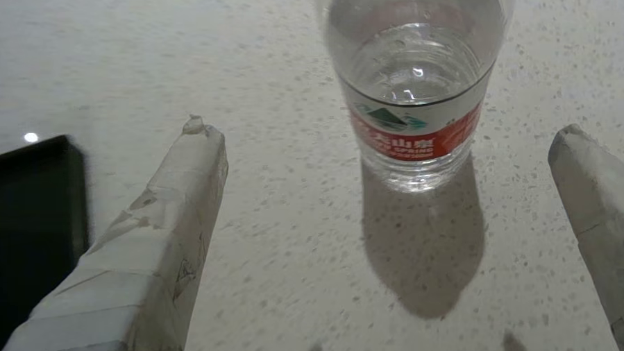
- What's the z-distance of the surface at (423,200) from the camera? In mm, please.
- 244mm or so.
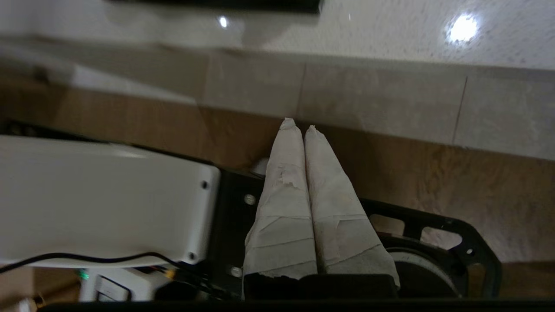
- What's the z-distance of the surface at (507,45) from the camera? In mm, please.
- 251mm or so.
